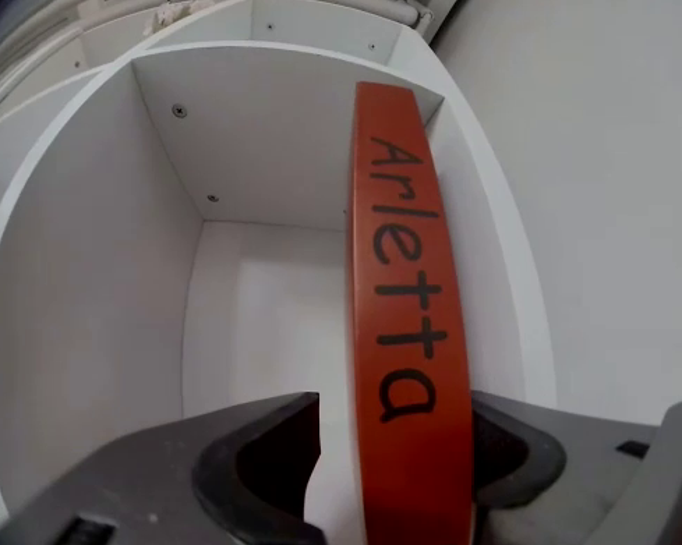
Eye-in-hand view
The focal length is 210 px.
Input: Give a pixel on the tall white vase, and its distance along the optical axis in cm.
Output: No tall white vase in this image
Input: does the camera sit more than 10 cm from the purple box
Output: Not visible
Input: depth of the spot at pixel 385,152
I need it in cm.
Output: Approximately 10.1 cm
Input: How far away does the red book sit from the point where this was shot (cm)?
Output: Approximately 7.4 cm
